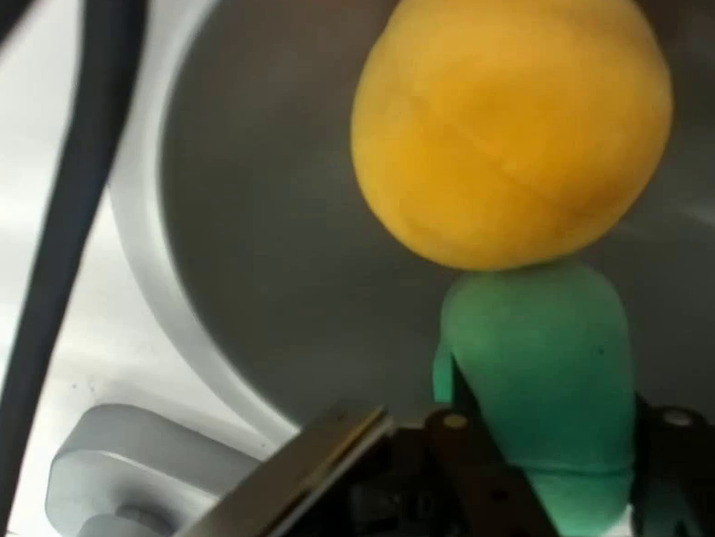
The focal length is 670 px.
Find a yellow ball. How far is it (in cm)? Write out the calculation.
Location: (513, 104)
Endpoints: (351, 131), (668, 131)
Size in pixels = 668 - 351 = 317 px
Physical size ≈ 5.6 cm
Distance = focal length · physical size / size in pixels = 670 · 5.6 / 317 = 11.8 cm
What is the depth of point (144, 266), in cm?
15.5
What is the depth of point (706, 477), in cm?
10.2
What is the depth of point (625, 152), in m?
0.112
